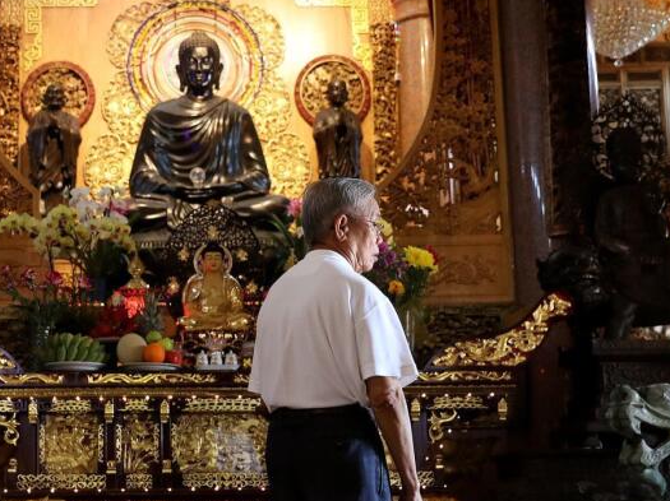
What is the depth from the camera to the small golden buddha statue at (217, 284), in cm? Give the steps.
Edge pixels: (215, 243), (215, 331)
True size across the view ≈ 33.9 cm
Apparent size = 331 - 243 = 88 px
Focal length ≈ 1150 px
Distance from the camera = focal length * true size / apparent size = 1150 * 33.9 / 88 = 443.0 cm
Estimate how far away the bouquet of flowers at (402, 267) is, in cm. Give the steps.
Edge pixels: (429, 250), (401, 315)
True size across the view ≈ 27.3 cm
Apparent size = sqrt((429 - 401)^2 + (315 - 250)^2) = 71 px
Distance from the camera = focal length * true size / apparent size = 1150 * 27.3 / 71 = 442.2 cm
